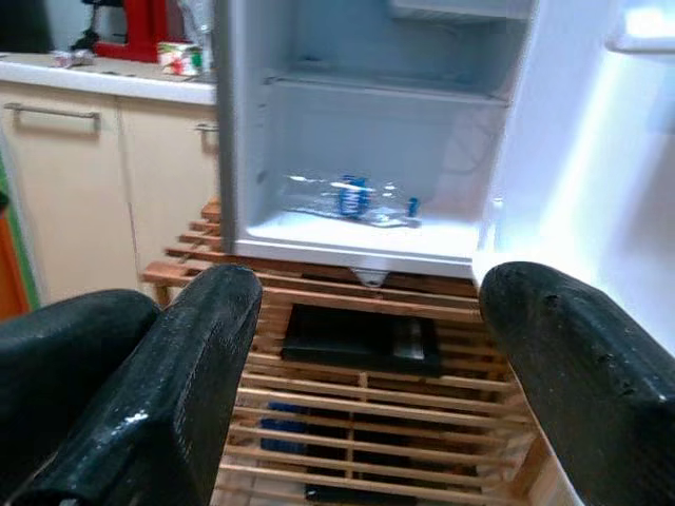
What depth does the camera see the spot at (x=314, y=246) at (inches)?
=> Maybe 20.5 in.
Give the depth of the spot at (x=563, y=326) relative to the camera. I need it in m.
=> Maybe 0.072 m.
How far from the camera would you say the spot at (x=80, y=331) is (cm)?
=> I'd say 6.7 cm.
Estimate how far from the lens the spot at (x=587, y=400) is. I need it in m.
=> I'd estimate 0.067 m.
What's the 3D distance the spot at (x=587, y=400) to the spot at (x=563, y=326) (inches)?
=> The distance is about 0.5 in.
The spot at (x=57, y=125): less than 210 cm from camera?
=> yes
